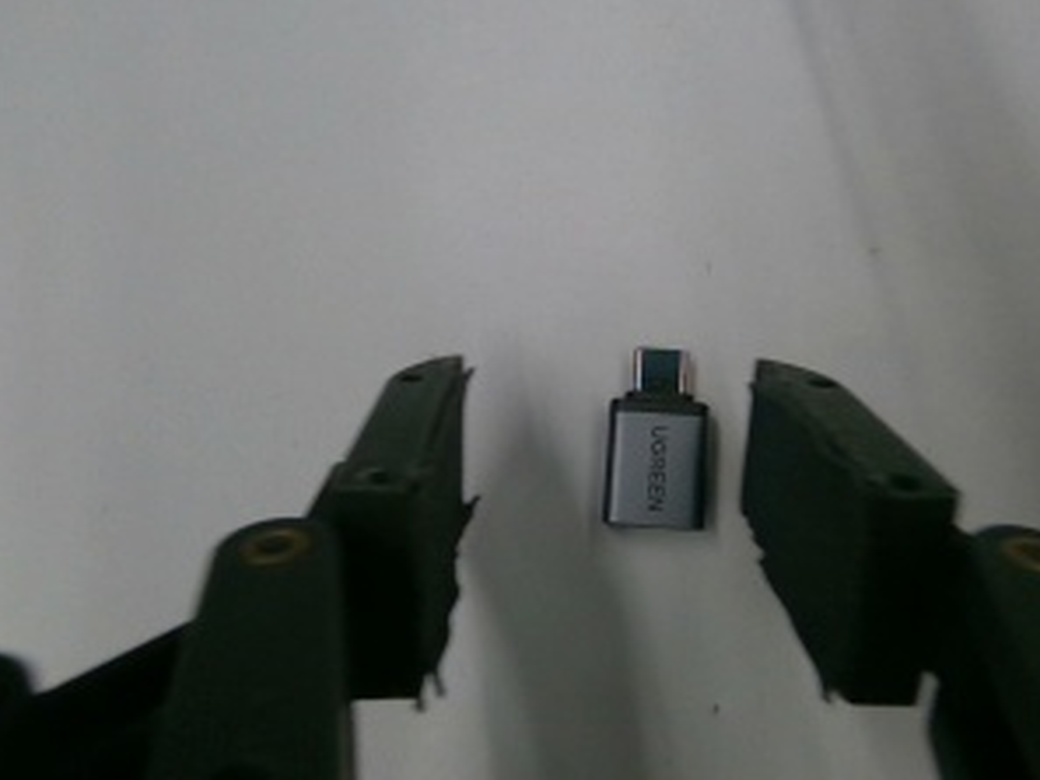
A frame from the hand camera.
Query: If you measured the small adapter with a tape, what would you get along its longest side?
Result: 1.0 inches
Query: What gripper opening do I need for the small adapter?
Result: 0.5 inches
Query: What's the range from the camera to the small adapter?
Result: 4.4 inches
